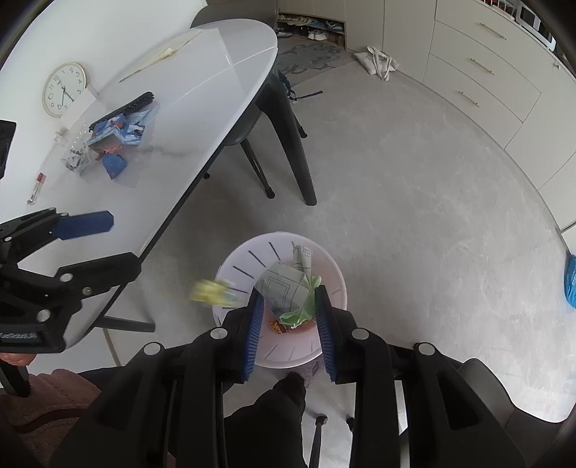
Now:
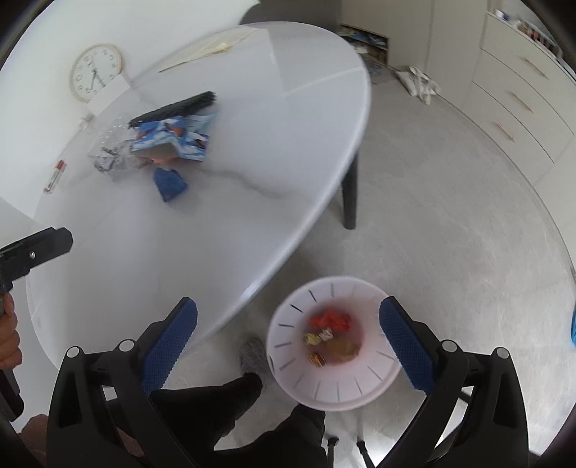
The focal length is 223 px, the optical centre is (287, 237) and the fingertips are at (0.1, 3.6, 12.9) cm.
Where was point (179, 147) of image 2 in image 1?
[121, 137]
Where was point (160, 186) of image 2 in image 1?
[107, 166]
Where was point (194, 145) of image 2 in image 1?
[133, 134]
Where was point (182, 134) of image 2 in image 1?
[123, 126]
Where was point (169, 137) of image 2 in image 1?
[112, 130]
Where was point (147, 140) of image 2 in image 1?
[98, 135]
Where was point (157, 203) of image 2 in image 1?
[108, 183]
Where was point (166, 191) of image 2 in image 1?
[112, 169]
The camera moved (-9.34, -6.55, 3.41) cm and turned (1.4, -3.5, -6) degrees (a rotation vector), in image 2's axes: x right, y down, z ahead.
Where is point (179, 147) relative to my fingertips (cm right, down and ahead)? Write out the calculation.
Same point in image 1: (121, 137)
Lens distortion: too large to triangulate
Depth by eye ~ 23.3 cm
Right of the camera ~ -13.2 cm
Down from the camera ~ -11.0 cm
Offset = (right, down, depth) - fingertips = (-13.2, -11.0, 23.3) - (0.1, 3.6, 12.9) = (-13.3, -14.6, 10.4) cm
If I closed now, would that point be between the fingertips? no
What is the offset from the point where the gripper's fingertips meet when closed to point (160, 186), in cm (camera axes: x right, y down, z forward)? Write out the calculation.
Same point in image 1: (107, 166)
Lens distortion: too large to triangulate
Depth by eye ~ 21.2 cm
Right of the camera ~ -14.0 cm
Down from the camera ~ -5.6 cm
Offset = (right, down, depth) - fingertips = (-14.0, -5.6, 21.2) - (0.1, 3.6, 12.9) = (-14.1, -9.2, 8.3) cm
If I closed now, would that point be between the fingertips? no
